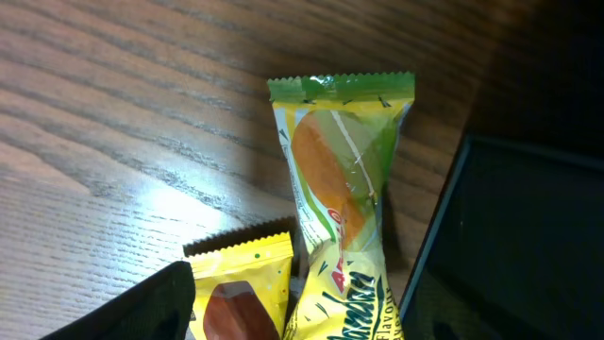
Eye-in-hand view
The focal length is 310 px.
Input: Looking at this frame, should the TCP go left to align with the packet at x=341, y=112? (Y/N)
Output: N
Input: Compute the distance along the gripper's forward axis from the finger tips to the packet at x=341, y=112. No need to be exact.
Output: Along where the gripper points, the separation between its tips and the packet at x=341, y=112 is 4 centimetres.
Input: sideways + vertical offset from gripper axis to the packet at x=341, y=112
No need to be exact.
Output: To center the packet at x=341, y=112 on the tool axis, the gripper moves 1 centimetre to the right and 4 centimetres up.
